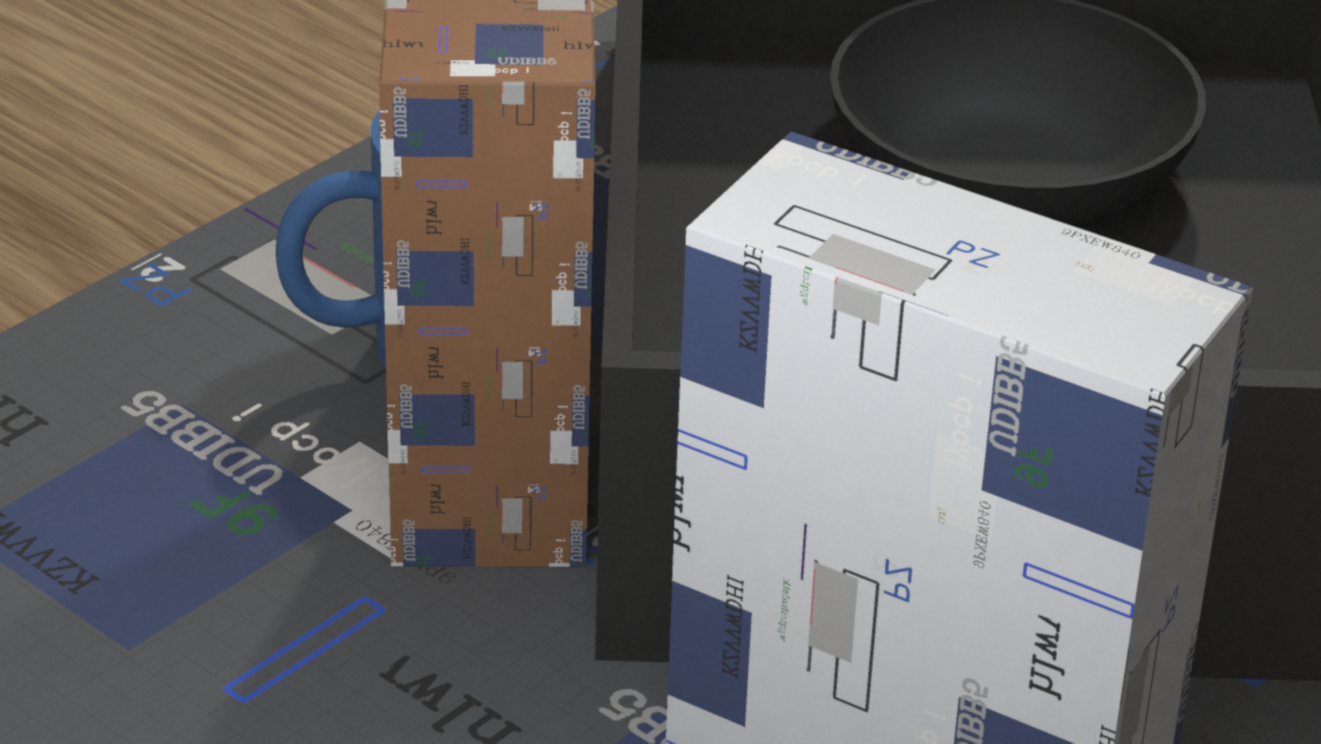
Q1. which is deeper the bowl at (1020, 101) or the box at (488, 279)
Answer in a sentence.
A1. The bowl, it's more distant.

Q2. which is deeper the point at (1262, 160) or the point at (577, 290)
Answer in a sentence.
A2. The point at (1262, 160), it's more distant.

Q3. which is deeper the point at (1156, 214) or the point at (486, 215)
Answer in a sentence.
A3. The point at (1156, 214), it's more distant.

Q4. which is deeper the point at (646, 194) or the point at (450, 426)
Answer in a sentence.
A4. The point at (646, 194), it's more distant.

